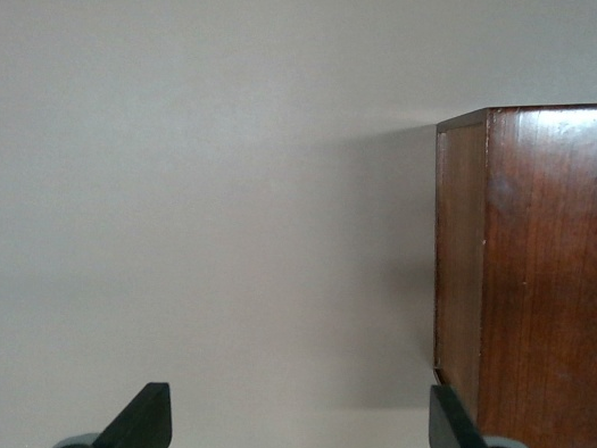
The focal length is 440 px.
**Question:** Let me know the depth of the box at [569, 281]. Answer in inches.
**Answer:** 14.5

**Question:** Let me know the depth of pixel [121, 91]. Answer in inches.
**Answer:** 24.0

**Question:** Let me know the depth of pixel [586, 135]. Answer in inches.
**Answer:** 13.7

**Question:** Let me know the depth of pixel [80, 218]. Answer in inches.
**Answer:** 25.3

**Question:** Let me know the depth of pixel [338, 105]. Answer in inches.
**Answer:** 22.9

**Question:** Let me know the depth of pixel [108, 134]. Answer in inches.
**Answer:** 24.4

